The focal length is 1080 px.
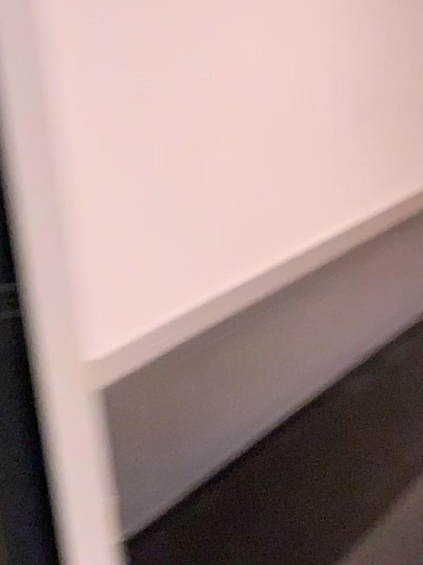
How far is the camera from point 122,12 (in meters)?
2.94

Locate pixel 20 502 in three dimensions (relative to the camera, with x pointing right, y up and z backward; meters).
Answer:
(-0.31, -0.36, -1.73)

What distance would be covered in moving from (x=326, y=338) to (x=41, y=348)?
85cm

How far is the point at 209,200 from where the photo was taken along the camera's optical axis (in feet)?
11.1

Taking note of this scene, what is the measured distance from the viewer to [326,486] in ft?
9.40

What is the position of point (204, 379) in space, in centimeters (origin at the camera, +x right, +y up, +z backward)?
(-2, -24, -268)

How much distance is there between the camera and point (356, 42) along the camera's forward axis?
13.9 ft

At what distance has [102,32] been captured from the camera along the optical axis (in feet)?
9.39

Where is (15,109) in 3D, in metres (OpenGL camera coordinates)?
(-0.45, 0.39, -2.47)

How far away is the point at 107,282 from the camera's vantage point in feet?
9.58

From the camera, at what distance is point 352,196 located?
14.1 feet

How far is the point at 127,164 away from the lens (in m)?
2.99

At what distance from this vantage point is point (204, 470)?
90.1 inches
